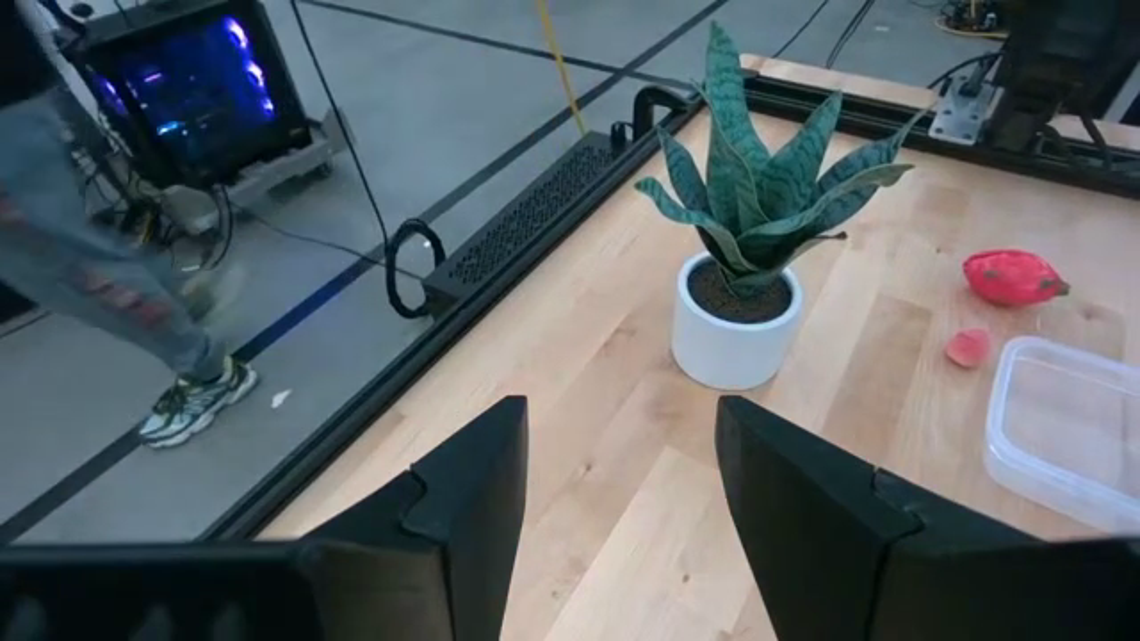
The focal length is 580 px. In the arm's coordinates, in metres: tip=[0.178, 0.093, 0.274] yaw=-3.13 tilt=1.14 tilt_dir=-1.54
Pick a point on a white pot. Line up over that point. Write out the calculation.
White pot: at (725, 353)
Spot straight below the gripper: below the image
Gap right in the image ~ 0.096 m
Gap up in the image ~ 0.232 m
Image right, in the arm's axes = (cos(yaw), sin(yaw)) = (cos(-3.13), sin(-3.13)) = (-1.000, -0.012)
Image up, in the arm's axes = (-sin(yaw), cos(yaw)) = (0.012, -1.000)
Move = gap right * image right + gap up * image up = 0.096 * (-1.000, -0.012) + 0.232 * (0.012, -1.000) = (-0.093, -0.233) m
Goal = tip + move = (0.178, 0.093) + (-0.093, -0.233) = (0.085, -0.140) m
Distance to move = sqrt((-0.093)**2 + (-0.233)**2) = 0.251 m
Lined up before moving (within 0.02 m)? 0.251 >= 0.02, so no
